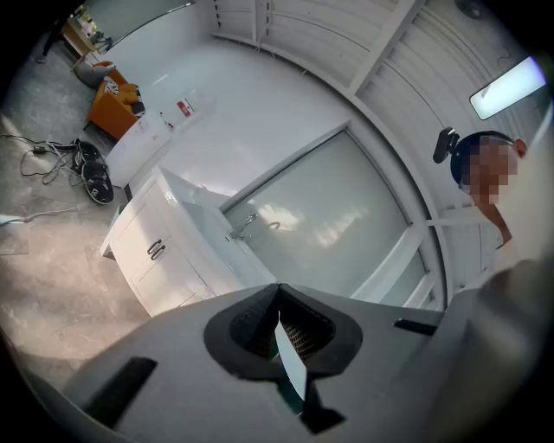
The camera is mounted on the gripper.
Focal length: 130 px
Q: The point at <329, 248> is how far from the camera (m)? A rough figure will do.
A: 1.31 m
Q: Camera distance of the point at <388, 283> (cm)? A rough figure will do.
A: 147 cm
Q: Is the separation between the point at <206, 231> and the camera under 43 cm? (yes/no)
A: no
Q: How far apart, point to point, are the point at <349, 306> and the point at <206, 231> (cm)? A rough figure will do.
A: 99 cm
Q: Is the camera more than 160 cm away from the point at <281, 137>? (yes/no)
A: no
